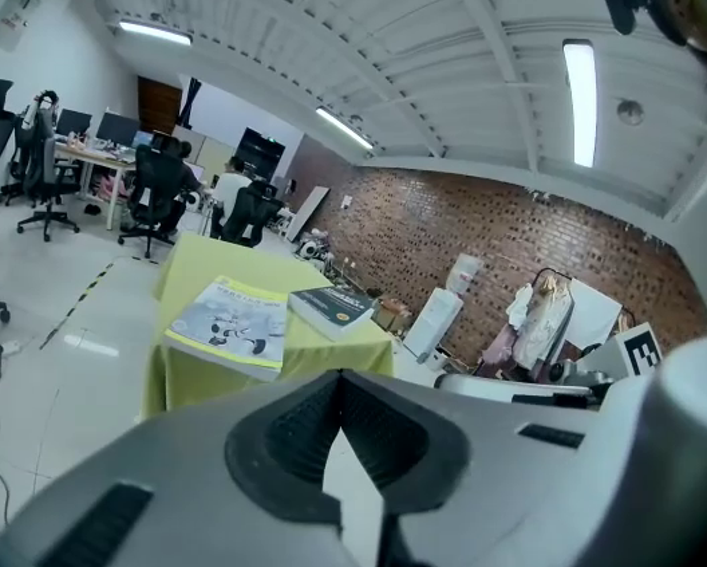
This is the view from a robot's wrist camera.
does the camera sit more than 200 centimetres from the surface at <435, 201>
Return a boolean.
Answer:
True
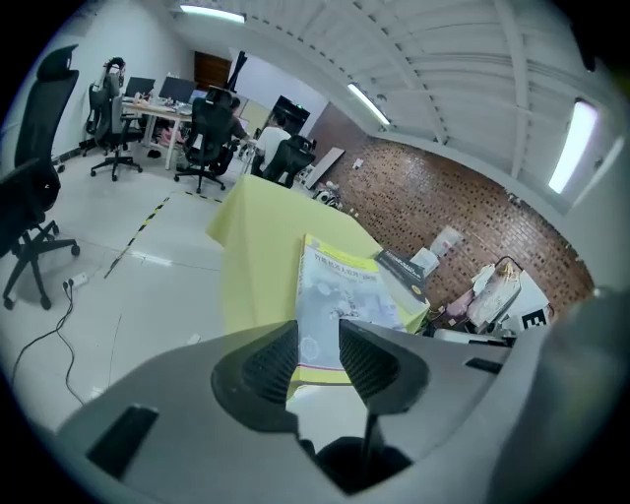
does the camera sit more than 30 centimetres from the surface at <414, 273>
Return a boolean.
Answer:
True
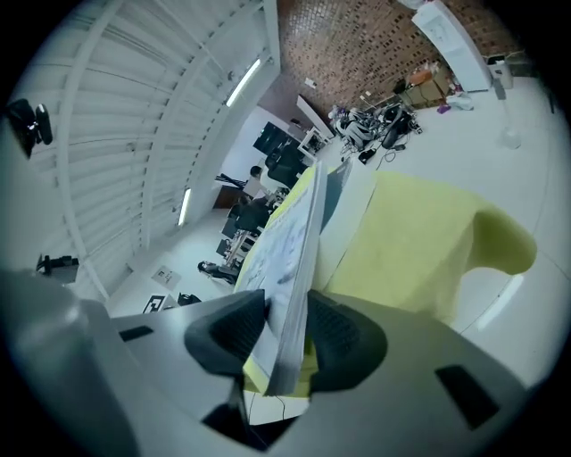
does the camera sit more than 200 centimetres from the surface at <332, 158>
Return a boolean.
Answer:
True
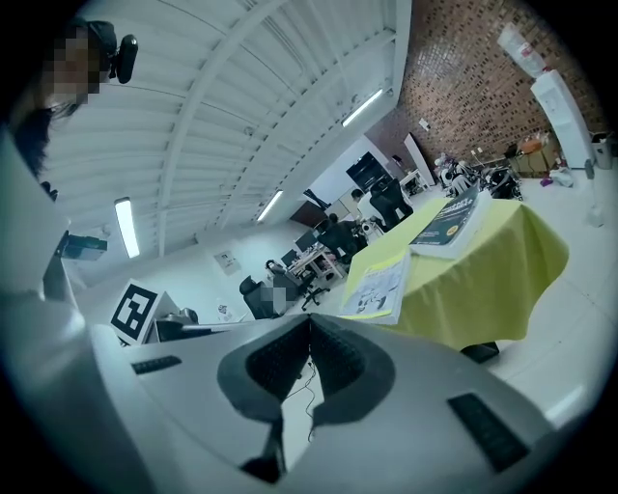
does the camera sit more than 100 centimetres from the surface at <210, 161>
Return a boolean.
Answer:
True
